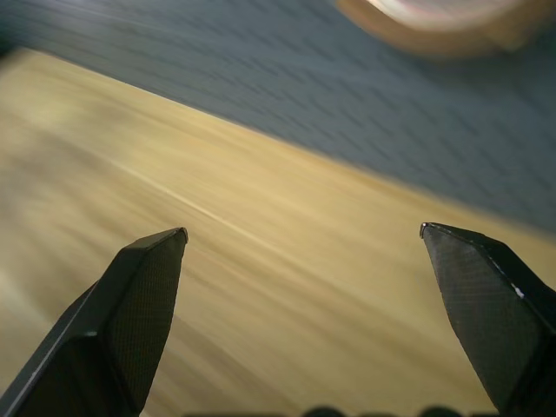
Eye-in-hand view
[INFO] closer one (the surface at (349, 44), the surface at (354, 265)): surface at (349, 44)
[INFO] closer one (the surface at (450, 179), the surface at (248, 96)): surface at (450, 179)
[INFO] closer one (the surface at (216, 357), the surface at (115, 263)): surface at (115, 263)
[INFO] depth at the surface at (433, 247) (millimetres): 101
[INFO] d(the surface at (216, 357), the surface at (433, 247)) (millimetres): 175
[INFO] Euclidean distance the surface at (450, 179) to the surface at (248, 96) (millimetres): 180
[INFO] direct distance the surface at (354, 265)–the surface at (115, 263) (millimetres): 198
